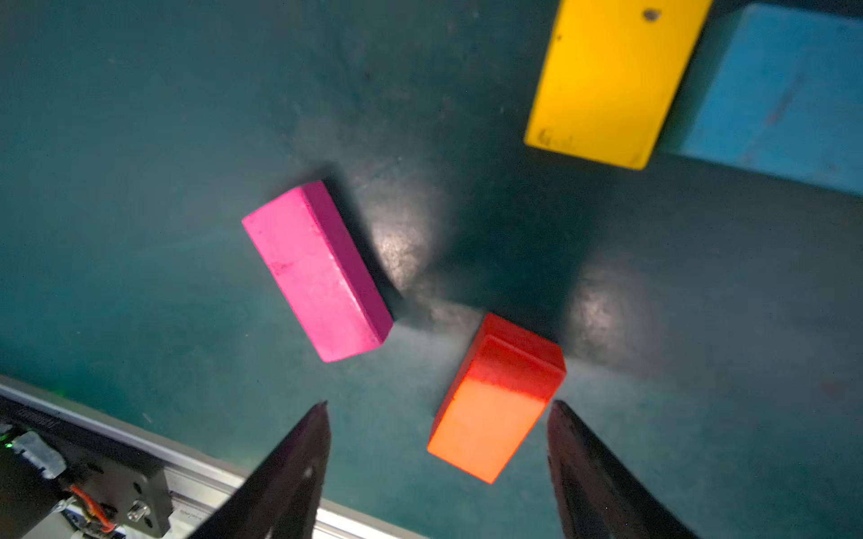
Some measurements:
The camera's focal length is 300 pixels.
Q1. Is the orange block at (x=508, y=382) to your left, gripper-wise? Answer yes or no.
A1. no

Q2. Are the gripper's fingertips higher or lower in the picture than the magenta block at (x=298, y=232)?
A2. lower

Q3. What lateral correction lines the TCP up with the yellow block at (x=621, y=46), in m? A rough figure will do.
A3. right: 0.04 meters

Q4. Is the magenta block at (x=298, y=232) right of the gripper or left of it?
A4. left

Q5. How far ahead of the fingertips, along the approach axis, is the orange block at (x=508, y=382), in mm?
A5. around 14 millimeters

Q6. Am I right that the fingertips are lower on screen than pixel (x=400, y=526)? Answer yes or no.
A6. no

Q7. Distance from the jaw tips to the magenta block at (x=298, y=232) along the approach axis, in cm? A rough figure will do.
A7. around 3 centimeters

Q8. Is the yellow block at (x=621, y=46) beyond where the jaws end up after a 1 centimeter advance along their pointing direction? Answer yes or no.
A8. yes

